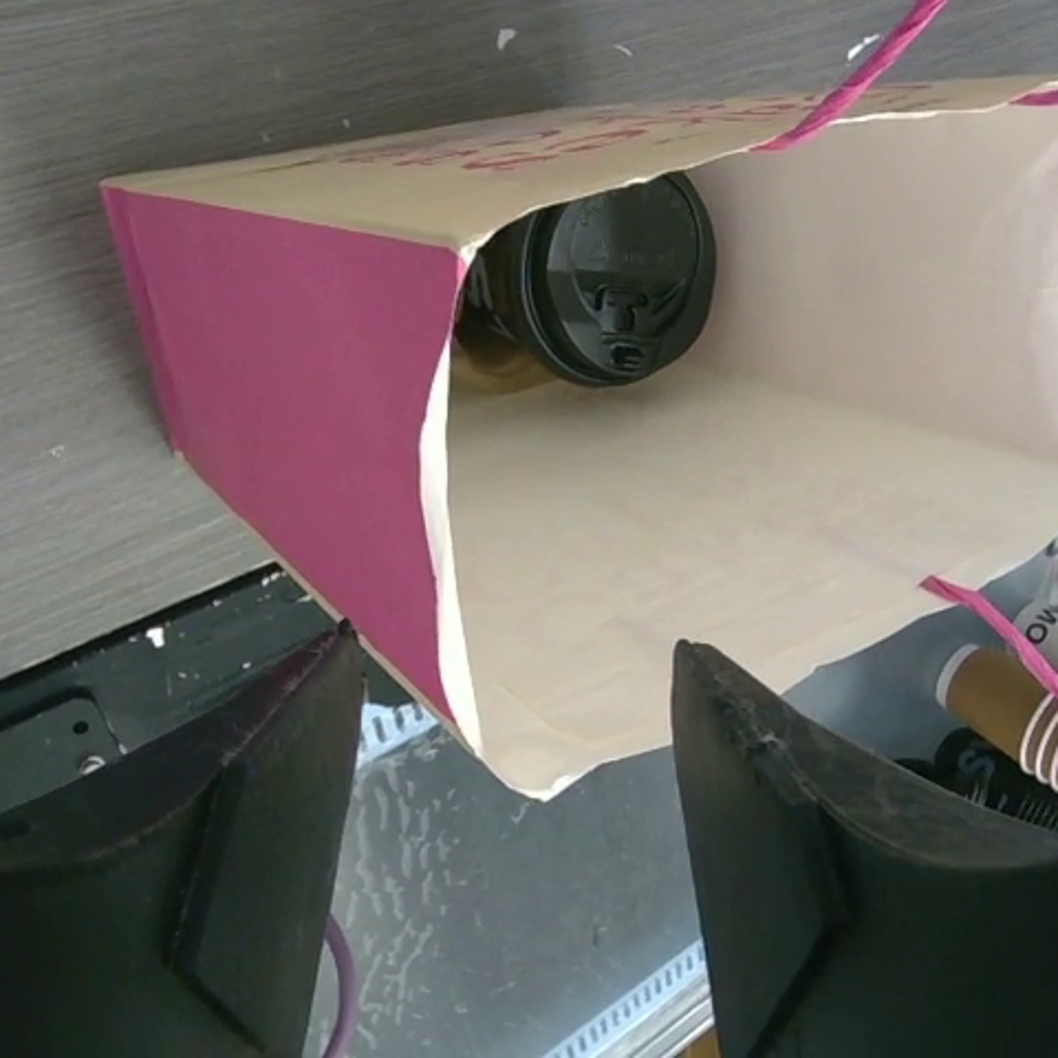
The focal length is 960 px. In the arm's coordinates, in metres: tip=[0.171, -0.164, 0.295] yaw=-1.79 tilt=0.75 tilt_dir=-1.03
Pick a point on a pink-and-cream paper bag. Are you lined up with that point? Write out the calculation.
Pink-and-cream paper bag: at (882, 430)
Going straight down, the gripper lands at: (419, 580)
Error right in the picture ≈ 0.207 m
Error up in the picture ≈ -0.016 m, ignoring height (the point only appears above the landing spot because of the viewpoint)
Picture right, in the arm's axes = (cos(yaw), sin(yaw)) = (cos(-1.79), sin(-1.79)) = (-0.217, -0.976)
Picture up, in the arm's axes = (-sin(yaw), cos(yaw)) = (0.976, -0.217)
Move = error right × picture right + error up × picture up = 0.207 × (-0.217, -0.976) + (-0.016) × (0.976, -0.217) = (-0.061, -0.199) m
Goal = tip + move = (0.171, -0.164) + (-0.061, -0.199) = (0.110, -0.363) m
Length of the move = √((-0.061)² + (-0.199)²) = 0.208 m
Lined up (within 0.02 m)? 0.208 ≥ 0.02, so no
